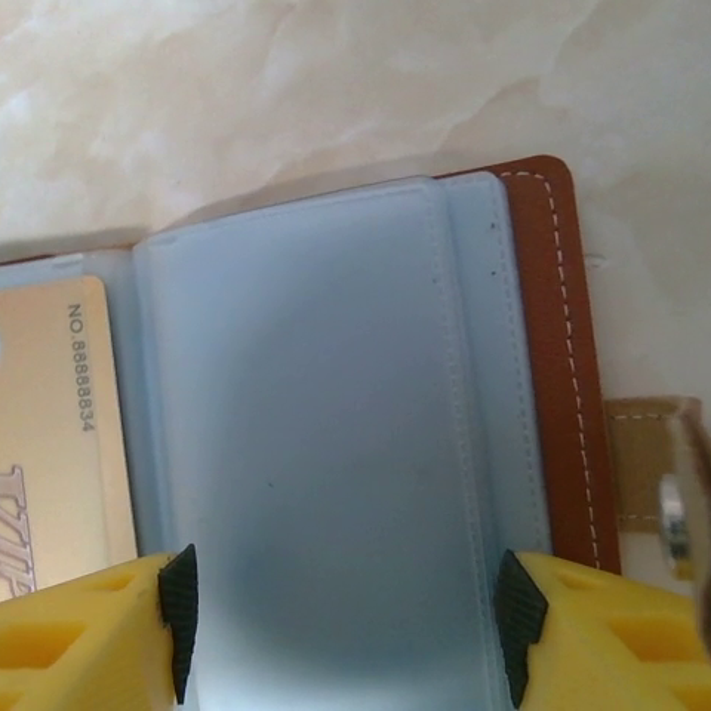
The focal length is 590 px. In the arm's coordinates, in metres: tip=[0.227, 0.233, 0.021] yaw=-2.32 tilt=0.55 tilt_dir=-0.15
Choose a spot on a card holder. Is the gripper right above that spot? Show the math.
Card holder: pixel (313, 400)
Where the gripper would land: (354, 572)
Offset right in the picture ~ -0.007 m
Offset up in the picture ~ 0.029 m
Picture right, in the arm's axes = (cos(yaw), sin(yaw)) = (cos(-2.32), sin(-2.32)) = (-0.681, -0.732)
Picture up, in the arm's axes = (-sin(yaw), cos(yaw)) = (0.732, -0.681)
Move = offset right * picture right + offset up * picture up = -0.007 * (-0.681, -0.732) + 0.029 * (0.732, -0.681) = (0.026, -0.015) m
Target = tip + move = (0.227, 0.233) + (0.026, -0.015) = (0.253, 0.218) m
Length of the move = sqrt(0.026**2 + (-0.015)**2) = 0.030 m
Lined up (within 0.02 m)? 0.030 >= 0.02, so no
